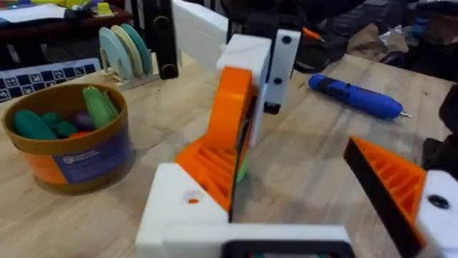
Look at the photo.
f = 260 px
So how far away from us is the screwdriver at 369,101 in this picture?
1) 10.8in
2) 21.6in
2
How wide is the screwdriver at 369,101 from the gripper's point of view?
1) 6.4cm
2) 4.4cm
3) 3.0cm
2
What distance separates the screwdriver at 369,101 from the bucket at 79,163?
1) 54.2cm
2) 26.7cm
1
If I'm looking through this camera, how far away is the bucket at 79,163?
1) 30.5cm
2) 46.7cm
1
